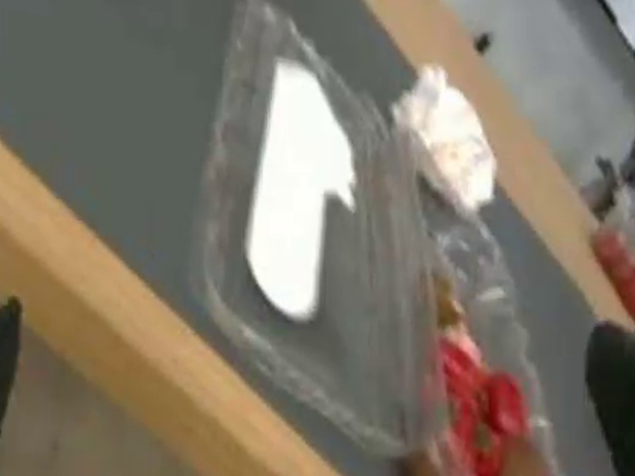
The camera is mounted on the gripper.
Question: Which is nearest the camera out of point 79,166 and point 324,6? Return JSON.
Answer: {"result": "point 79,166"}

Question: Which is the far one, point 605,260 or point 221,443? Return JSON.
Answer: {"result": "point 605,260"}

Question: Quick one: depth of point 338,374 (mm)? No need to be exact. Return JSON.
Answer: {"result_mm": 308}

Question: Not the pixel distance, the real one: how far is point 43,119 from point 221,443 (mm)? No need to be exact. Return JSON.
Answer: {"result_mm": 103}

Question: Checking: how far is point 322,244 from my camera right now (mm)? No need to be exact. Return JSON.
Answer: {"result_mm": 345}

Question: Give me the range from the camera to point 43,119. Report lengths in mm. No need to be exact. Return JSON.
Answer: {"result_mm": 247}

